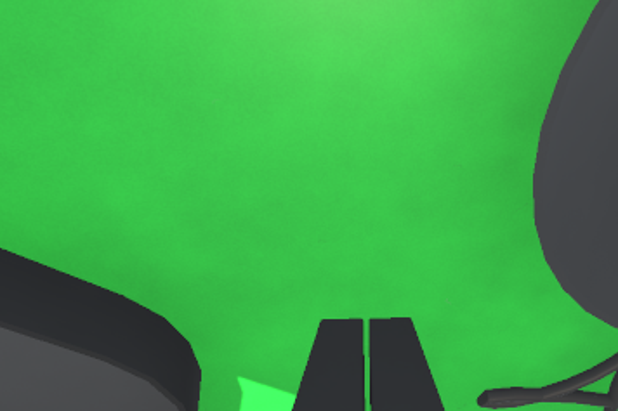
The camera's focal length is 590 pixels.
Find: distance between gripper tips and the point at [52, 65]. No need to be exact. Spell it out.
Four inches.
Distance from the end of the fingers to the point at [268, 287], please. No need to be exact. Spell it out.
Five inches.
